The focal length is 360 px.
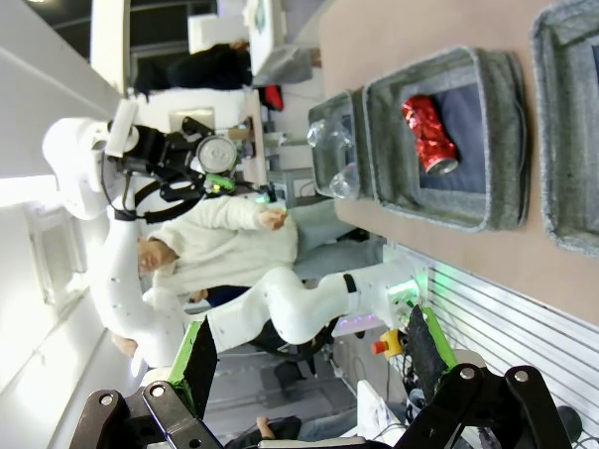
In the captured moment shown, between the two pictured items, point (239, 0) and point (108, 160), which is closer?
point (108, 160)

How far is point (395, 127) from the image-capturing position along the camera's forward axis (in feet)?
2.024

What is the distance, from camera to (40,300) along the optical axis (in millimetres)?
2082

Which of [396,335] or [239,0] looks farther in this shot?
[239,0]

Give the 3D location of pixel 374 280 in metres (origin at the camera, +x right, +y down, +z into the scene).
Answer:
(0.193, 0.146, 0.915)

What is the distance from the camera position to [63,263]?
102.24 inches

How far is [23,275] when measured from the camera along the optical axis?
1.923 meters

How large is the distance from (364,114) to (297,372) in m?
4.115

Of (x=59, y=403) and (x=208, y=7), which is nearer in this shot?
(x=59, y=403)

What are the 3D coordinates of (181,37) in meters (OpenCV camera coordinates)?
(-1.988, -3.173, 5.347)

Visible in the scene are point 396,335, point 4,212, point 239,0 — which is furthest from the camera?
point 239,0

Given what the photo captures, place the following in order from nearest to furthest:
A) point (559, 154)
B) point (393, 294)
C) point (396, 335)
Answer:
point (559, 154), point (393, 294), point (396, 335)

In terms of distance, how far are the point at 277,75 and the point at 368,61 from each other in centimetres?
166.3

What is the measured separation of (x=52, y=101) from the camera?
2613 mm

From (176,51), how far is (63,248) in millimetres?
4167

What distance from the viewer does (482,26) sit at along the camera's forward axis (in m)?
0.391

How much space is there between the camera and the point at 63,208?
2.736 meters

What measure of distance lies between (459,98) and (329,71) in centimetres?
56.4

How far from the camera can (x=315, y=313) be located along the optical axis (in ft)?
2.749

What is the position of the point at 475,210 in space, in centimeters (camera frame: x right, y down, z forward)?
(25.2, -2.0, 47.8)

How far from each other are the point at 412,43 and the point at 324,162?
0.433m

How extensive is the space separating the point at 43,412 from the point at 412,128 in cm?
257.8

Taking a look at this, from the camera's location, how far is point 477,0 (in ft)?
1.258
